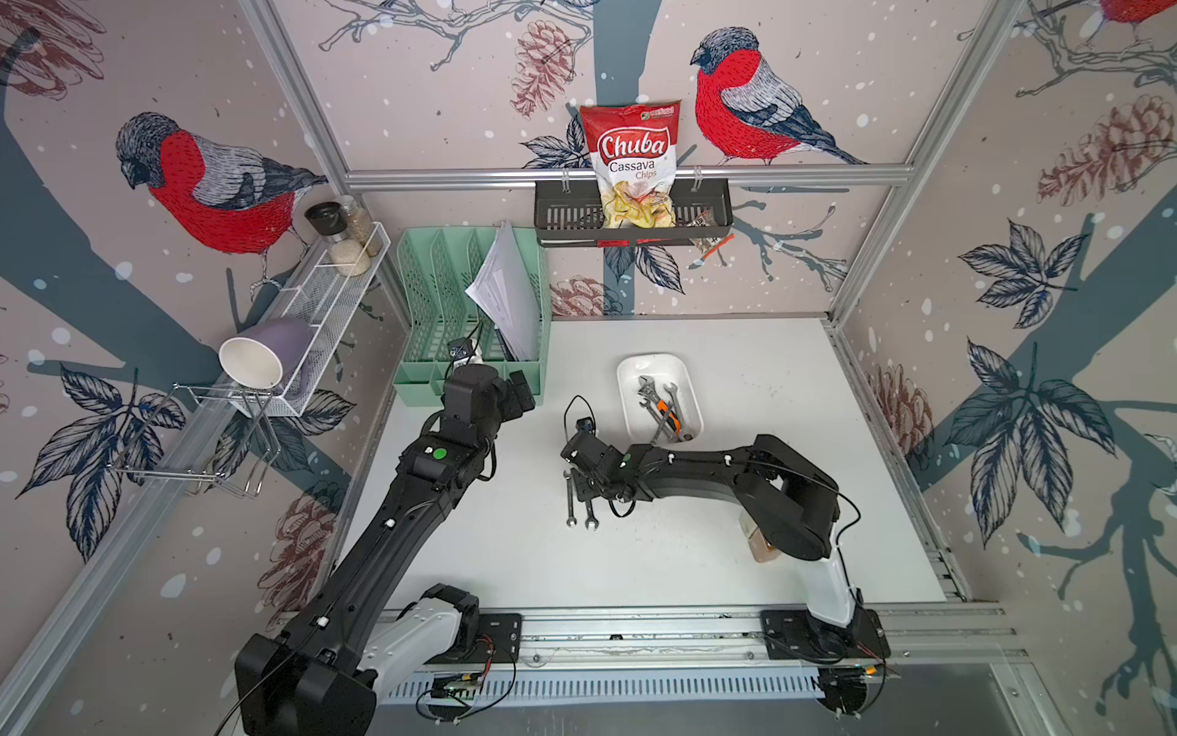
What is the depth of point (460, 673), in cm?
72.6
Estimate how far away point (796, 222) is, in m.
1.09
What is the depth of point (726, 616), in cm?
78.1
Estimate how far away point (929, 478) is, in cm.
94.5
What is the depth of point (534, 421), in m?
0.72
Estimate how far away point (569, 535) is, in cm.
87.4
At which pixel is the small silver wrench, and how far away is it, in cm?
(571, 521), 87.7 cm
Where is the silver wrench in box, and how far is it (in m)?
(662, 421), 1.014 m
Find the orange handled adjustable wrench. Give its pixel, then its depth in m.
(647, 387), 1.070 m
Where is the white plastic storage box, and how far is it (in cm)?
(661, 402), 103.9 cm
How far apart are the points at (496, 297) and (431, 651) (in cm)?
61.4
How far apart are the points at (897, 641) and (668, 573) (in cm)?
38.7
